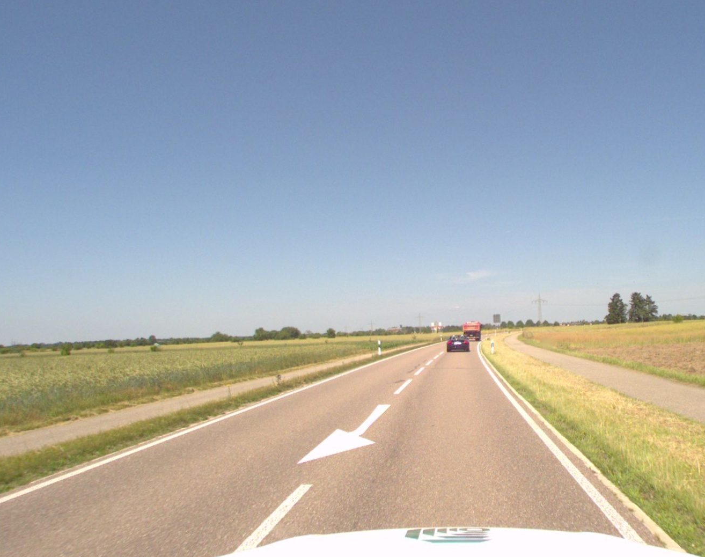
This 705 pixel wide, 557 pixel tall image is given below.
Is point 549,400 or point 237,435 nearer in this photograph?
point 237,435

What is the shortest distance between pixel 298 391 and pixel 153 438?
6136mm

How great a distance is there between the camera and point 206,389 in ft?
74.8

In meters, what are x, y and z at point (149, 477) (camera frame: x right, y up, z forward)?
(-2.15, -2.16, 5.95)

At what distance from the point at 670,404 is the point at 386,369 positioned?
12075 millimetres

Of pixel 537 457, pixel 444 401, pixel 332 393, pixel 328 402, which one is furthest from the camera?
pixel 332 393

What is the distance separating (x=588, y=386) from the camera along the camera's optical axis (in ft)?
45.9

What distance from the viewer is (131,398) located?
19.4 m

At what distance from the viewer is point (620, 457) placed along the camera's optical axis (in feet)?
17.8

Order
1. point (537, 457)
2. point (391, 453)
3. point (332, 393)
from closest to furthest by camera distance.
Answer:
1. point (537, 457)
2. point (391, 453)
3. point (332, 393)

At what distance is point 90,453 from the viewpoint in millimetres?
7471

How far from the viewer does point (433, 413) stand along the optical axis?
9.47m

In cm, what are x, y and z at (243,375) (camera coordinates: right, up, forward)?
(-552, -516, 2857)

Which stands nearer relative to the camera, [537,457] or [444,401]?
[537,457]

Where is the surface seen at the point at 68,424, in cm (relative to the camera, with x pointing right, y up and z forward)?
(-724, -383, 1479)

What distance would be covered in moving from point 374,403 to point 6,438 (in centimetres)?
854

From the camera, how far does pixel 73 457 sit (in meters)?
7.15

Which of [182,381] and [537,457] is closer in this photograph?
[537,457]

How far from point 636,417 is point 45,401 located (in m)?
16.0

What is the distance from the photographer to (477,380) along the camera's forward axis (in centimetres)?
1560

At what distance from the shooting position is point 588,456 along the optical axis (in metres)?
5.82

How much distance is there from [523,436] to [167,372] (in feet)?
58.8

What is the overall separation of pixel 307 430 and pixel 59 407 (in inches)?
440
